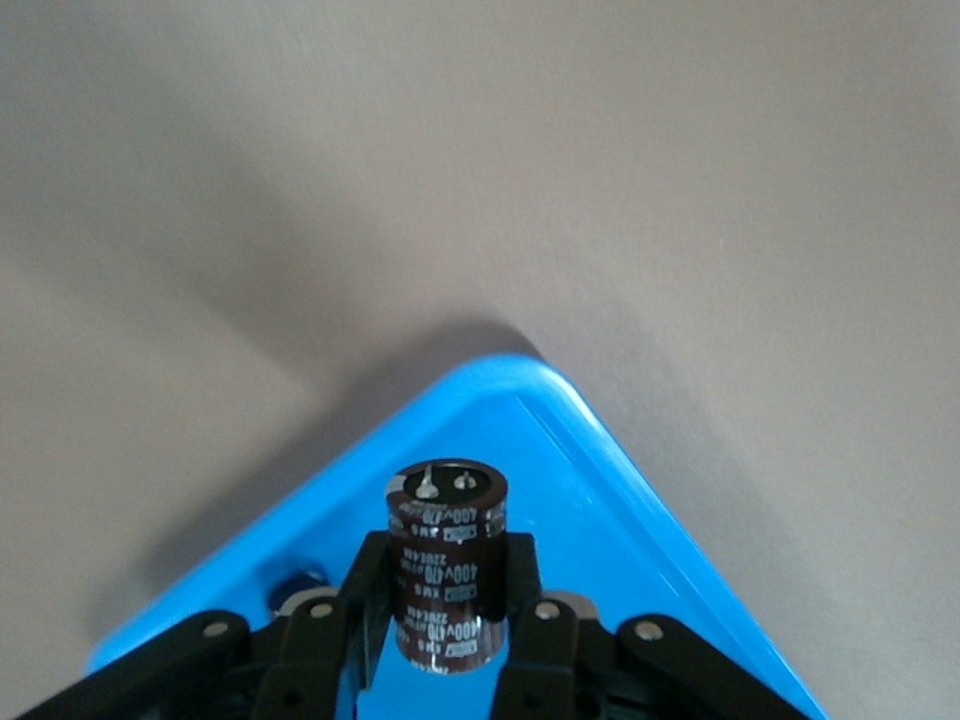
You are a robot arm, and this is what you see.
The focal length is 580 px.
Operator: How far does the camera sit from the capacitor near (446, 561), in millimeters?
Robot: 136 millimeters.
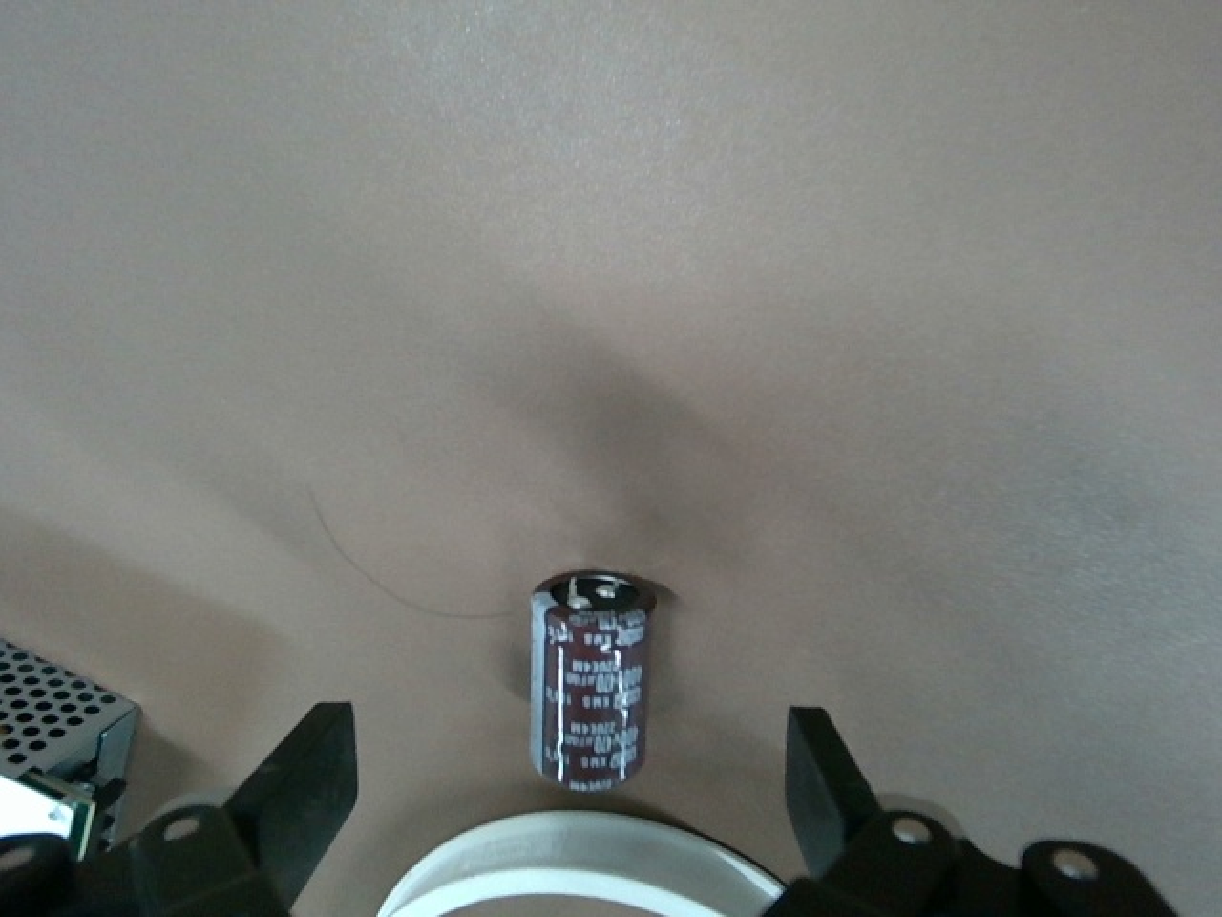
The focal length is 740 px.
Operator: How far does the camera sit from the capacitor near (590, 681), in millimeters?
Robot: 172 millimeters.
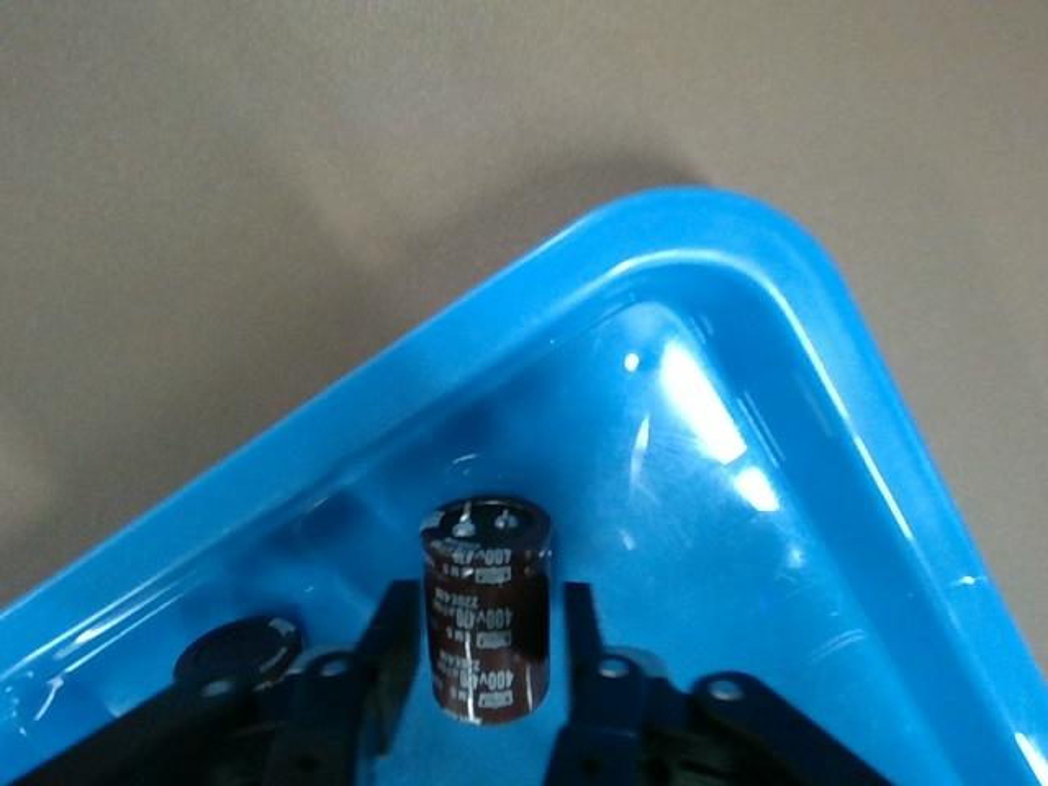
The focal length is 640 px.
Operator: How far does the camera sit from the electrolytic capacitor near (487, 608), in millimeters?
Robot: 136 millimeters.
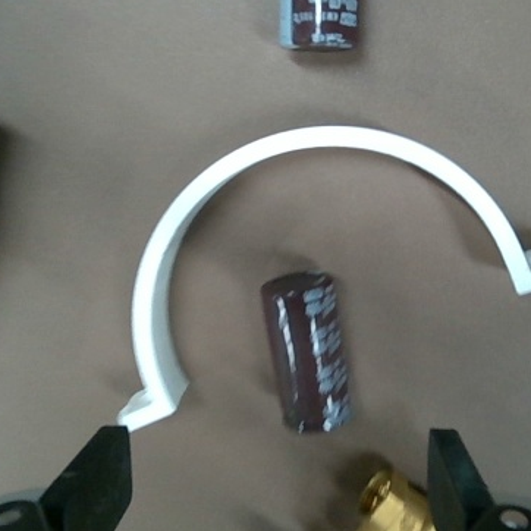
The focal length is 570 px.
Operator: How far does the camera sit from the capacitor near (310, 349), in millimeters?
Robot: 226 millimeters.
